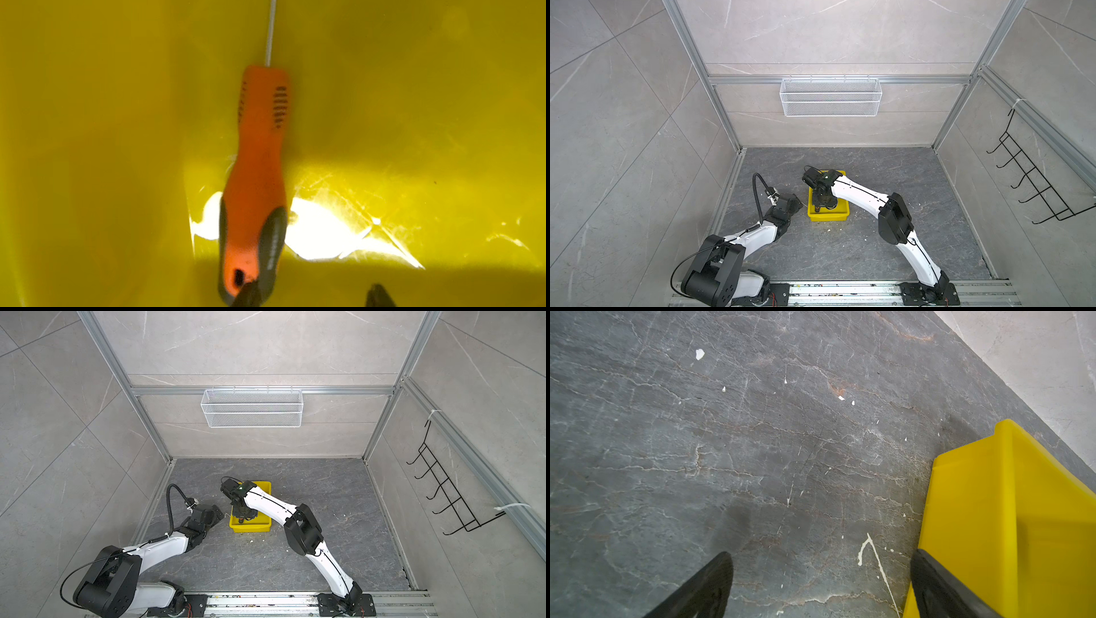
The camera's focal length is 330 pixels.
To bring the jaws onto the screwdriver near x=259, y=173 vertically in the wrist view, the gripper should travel one centimetre up.
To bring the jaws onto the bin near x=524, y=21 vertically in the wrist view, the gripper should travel six centimetres up.
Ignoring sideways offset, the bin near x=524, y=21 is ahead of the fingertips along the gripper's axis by five centimetres.
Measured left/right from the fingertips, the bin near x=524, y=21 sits seven centimetres to the right.
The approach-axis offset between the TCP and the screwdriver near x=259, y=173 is four centimetres.
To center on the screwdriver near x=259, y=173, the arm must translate left.
